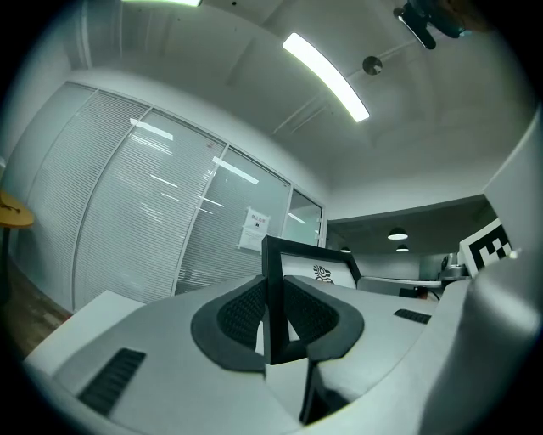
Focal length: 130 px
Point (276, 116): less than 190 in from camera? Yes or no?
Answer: Yes
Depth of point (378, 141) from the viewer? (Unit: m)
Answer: 2.065 m or so.
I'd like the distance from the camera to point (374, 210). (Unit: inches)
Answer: Point (374, 210) sits about 73.5 in away.
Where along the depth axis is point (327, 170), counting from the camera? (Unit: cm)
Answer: 288.7 cm.
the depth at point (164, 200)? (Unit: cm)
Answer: Roughly 102.3 cm from the viewpoint.
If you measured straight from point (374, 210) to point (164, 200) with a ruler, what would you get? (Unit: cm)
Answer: Just about 293.6 cm.
